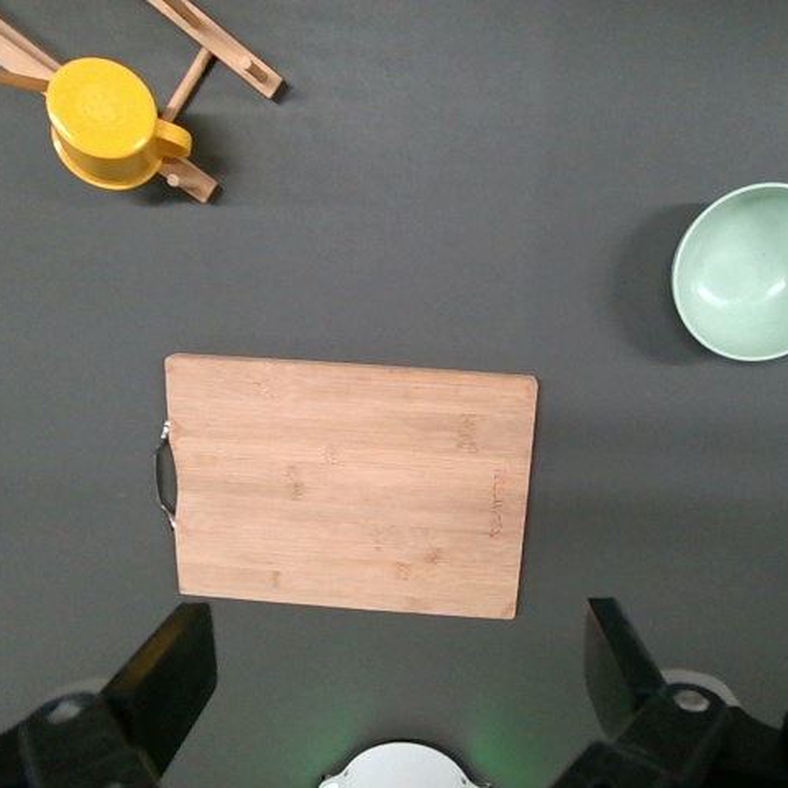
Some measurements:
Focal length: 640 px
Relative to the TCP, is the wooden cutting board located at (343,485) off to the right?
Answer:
No
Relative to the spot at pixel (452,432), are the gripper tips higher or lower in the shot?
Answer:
Lower
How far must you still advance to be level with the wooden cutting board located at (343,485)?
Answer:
~0.416 m
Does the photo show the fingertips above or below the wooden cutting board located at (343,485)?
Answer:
Below
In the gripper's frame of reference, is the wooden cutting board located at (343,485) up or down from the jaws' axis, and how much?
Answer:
0.051 m down
